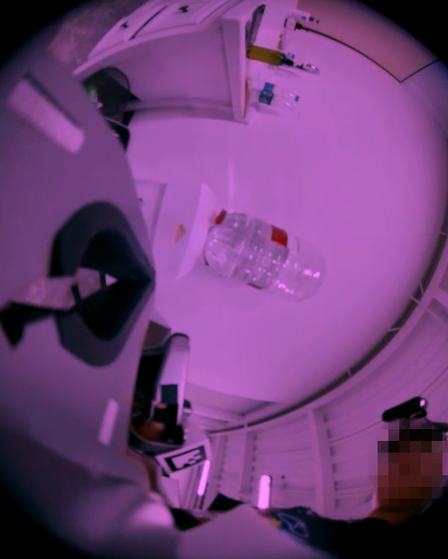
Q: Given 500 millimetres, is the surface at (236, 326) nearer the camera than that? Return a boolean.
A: False
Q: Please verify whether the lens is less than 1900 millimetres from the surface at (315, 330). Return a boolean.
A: True
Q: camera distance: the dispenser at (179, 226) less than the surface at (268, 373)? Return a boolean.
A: True
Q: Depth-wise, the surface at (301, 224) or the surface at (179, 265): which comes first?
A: The surface at (179, 265)
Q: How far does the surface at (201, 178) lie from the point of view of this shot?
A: 567 millimetres
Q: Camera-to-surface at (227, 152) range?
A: 503 millimetres
